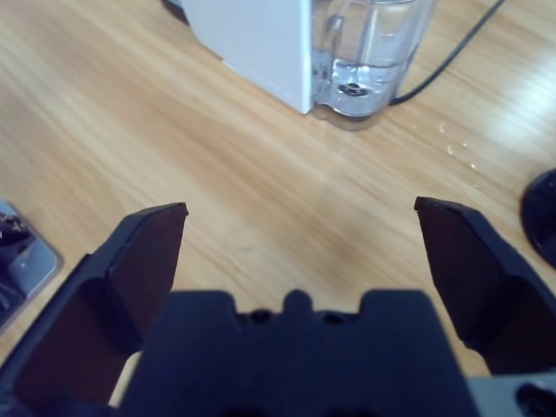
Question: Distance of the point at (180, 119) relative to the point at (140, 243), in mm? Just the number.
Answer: 291

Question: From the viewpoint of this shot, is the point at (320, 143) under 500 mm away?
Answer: yes

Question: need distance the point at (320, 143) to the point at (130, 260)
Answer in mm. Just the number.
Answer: 267

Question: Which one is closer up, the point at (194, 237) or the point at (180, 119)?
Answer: point at (194, 237)

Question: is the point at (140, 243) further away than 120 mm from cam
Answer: no

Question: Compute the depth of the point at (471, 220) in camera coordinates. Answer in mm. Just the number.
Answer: 85

